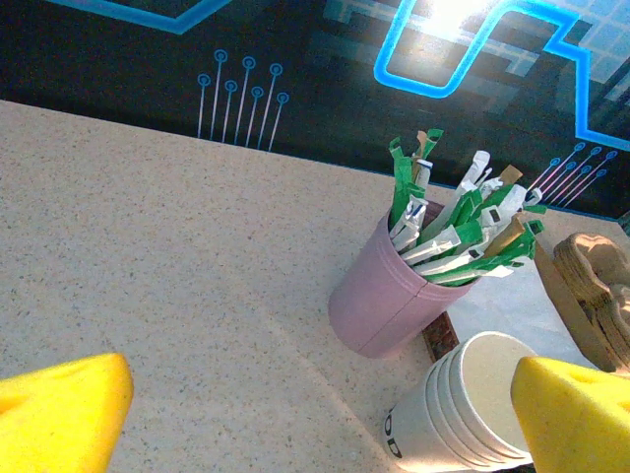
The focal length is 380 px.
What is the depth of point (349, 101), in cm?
56.5
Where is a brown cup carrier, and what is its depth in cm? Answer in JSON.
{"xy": [587, 268], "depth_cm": 53.3}
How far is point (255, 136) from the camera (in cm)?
59.8
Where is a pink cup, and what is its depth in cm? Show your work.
Pixel: (381, 304)
Edges: (351, 268), (424, 327)
Apparent size = √((424 - 351)² + (327 - 268)²) = 94 px
Real size ≈ 9.2 cm
Distance from the camera = focal length · real size / apparent size = 380 · 9.2 / 94 = 37.2 cm
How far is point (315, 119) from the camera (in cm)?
58.3
